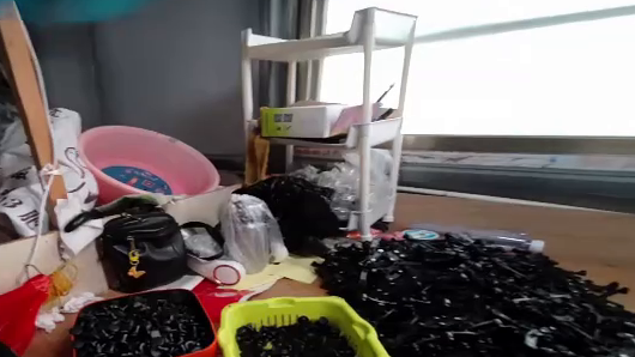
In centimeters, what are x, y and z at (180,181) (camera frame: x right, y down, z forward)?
(-36.0, 0.5, 95.4)

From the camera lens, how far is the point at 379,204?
0.90 meters

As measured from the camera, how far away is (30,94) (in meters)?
0.47

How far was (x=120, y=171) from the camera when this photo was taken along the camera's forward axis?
3.106ft

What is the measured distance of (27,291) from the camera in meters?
0.42

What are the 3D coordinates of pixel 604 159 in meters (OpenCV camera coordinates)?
(0.500, -0.033, 0.857)

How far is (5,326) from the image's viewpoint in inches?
15.86

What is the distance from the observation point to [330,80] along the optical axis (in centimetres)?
109.5

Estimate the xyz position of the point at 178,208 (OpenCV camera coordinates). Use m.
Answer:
(-0.271, 0.076, 0.703)

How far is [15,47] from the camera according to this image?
0.46m

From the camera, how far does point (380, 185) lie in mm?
881

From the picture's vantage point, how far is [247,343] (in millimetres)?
455
